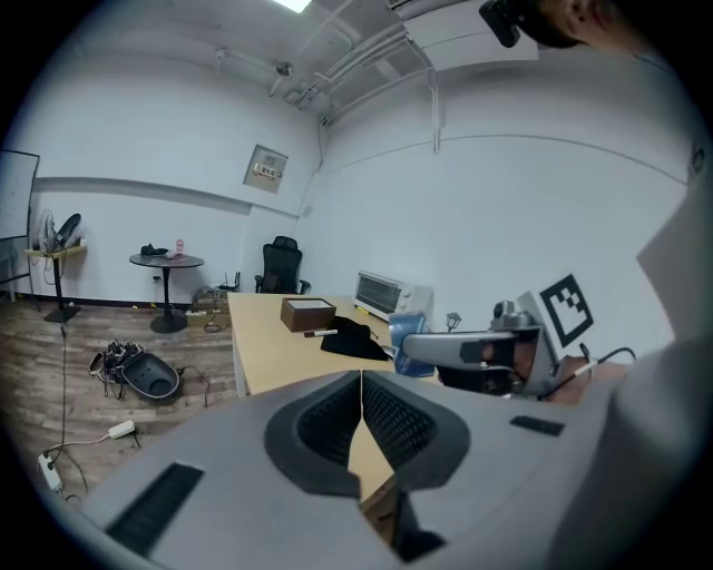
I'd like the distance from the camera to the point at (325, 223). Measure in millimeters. About 1926mm.
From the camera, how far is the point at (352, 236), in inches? About 62.2in.
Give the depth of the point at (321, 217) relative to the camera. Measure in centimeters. About 200.6cm.
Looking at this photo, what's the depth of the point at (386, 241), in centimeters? About 130.3cm.
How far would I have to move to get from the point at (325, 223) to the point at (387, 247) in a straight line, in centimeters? About 98.8cm.
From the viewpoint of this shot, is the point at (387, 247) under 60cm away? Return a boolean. False
